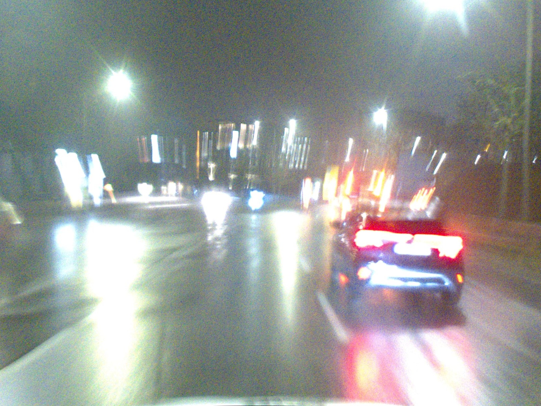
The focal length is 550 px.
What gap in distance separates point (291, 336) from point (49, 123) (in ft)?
99.4

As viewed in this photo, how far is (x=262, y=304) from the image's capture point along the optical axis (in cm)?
833

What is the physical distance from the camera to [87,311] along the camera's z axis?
7.04 m

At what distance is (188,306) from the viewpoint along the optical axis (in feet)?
26.3

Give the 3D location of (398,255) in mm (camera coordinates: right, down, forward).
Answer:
(1748, 691, 7512)

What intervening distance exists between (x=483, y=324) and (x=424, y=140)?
82.2 ft

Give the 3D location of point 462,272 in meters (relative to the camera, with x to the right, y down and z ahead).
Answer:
(2.58, 0.89, 7.43)

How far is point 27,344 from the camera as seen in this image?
579cm

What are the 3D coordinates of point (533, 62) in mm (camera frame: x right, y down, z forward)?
(7902, -4006, 16576)

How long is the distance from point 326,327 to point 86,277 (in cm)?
538

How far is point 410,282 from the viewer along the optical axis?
24.2 feet

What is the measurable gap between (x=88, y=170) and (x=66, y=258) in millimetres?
27005

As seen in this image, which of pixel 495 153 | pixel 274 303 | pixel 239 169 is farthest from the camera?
pixel 239 169

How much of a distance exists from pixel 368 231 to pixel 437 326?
1511 millimetres

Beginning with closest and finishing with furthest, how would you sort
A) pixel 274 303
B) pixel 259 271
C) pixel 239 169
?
pixel 274 303, pixel 259 271, pixel 239 169

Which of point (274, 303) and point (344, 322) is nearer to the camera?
point (344, 322)

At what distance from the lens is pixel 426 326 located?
23.4 feet

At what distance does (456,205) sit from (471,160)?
16262 mm

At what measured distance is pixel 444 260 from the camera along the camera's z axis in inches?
294

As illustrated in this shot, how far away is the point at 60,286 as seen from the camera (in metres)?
9.28

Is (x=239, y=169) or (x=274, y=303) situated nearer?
(x=274, y=303)

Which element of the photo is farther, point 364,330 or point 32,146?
point 32,146

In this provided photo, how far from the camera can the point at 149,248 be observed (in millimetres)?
16424
